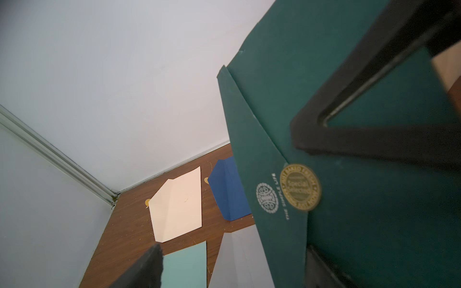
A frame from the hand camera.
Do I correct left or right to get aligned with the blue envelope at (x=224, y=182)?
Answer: Left.
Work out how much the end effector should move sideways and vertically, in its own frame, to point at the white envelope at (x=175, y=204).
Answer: Left: 16.2 cm, down: 24.3 cm.
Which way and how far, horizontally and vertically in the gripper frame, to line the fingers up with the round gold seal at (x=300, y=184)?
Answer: Right: 3.7 cm, up: 3.7 cm.
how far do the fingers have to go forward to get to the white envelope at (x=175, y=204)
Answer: 30.1 cm.
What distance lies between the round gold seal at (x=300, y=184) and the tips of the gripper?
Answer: 5.3 cm.
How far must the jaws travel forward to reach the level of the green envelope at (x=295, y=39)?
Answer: 4.6 cm.
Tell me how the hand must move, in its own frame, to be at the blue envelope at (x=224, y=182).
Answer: Left: 1.6 cm, down: 17.8 cm, forward: 31.2 cm.
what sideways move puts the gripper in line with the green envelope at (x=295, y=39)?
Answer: Right: 3.6 cm.
